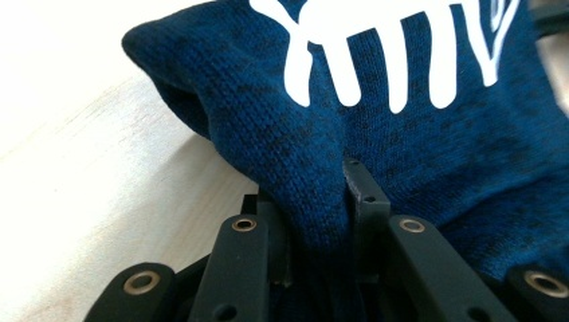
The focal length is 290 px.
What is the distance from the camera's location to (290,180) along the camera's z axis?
0.077m

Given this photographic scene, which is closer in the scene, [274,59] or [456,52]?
[274,59]

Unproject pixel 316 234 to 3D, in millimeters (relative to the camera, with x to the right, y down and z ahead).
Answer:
(9, 20, 78)

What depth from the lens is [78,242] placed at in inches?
4.28

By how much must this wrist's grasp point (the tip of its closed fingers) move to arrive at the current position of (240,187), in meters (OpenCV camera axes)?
(-0.030, 0.005, 0.020)

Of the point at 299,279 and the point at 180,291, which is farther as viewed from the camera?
the point at 299,279

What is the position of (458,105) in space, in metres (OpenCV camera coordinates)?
(0.095, -0.030, 0.157)

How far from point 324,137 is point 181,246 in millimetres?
77

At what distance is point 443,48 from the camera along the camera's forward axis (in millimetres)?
146

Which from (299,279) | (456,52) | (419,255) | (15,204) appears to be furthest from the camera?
(456,52)

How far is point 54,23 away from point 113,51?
0.025m

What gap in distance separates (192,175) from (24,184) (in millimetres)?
60

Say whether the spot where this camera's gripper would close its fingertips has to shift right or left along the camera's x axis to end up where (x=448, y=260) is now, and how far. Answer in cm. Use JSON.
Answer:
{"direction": "right", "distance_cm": 2.4}

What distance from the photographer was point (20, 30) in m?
0.120

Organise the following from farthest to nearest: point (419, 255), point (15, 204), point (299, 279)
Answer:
1. point (15, 204)
2. point (299, 279)
3. point (419, 255)

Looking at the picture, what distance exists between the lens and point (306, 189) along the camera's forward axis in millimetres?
77

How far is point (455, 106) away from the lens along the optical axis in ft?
0.512

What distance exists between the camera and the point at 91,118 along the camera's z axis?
120mm

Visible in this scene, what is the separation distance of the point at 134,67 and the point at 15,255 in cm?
8.5

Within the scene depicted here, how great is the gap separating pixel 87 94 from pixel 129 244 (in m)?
0.065

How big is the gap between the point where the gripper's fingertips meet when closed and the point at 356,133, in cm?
2.9

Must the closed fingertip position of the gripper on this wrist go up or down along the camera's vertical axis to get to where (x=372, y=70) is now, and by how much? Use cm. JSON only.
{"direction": "up", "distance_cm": 4.6}

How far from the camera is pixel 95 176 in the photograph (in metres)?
0.116

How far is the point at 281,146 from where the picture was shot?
7.7 cm

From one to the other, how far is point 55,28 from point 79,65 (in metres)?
0.019

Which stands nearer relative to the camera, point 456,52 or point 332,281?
point 332,281

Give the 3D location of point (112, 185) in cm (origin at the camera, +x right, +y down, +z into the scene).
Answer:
(-6.9, 1.0, 11.7)
